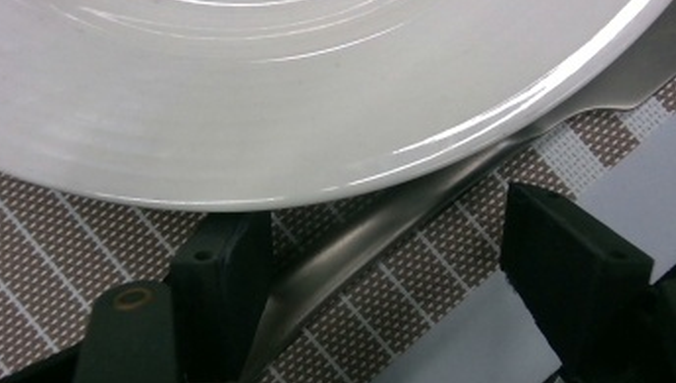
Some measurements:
Relative to the camera, the striped placemat at (34, 242) sits at a depth of 11.2 centimeters.
For the spot at pixel (507, 350) versus the spot at pixel (50, 118), the deeper object is the spot at pixel (507, 350).
The camera depth at the spot at pixel (407, 146) is 7.6 centimeters.
The z-distance from the camera to the metal knife at (409, 207) is 11.1 centimeters.
From the look of it, the white plate at (281, 65) is 8.7 centimeters from the camera.
Behind the spot at pixel (150, 50), at a greater camera distance, sits the spot at pixel (458, 281), by 2.2 centimeters.
The direct distance between the striped placemat at (34, 242) and the white plate at (281, 65) works out to 8.1 centimeters.
In this image, the depth of the spot at pixel (248, 122) is roughly 8.1 centimeters.
